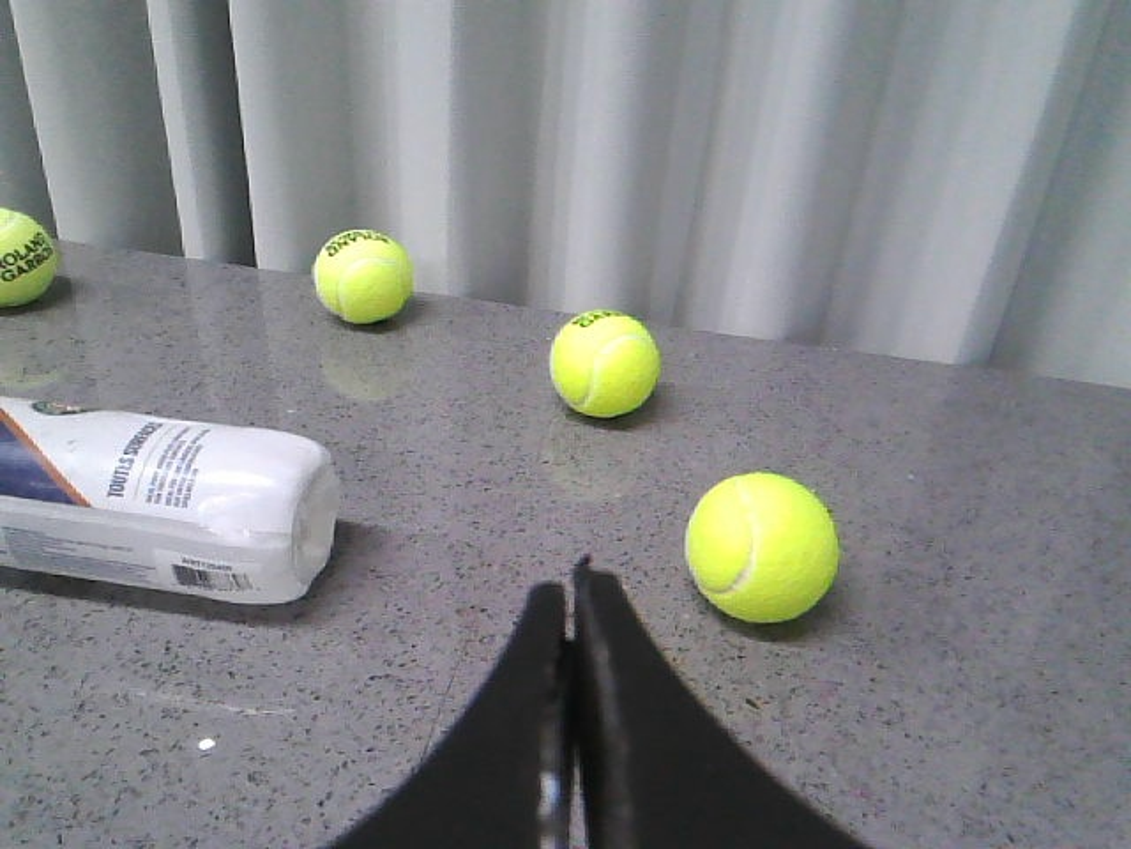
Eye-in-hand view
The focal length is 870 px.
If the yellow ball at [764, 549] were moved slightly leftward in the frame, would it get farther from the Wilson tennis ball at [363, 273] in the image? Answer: no
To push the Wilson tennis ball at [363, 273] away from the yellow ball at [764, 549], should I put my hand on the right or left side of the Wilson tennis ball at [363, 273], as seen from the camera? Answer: right
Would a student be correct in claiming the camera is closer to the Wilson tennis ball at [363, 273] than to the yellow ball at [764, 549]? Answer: no
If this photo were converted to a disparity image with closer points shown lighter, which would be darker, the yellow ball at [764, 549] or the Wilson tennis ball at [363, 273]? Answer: the Wilson tennis ball
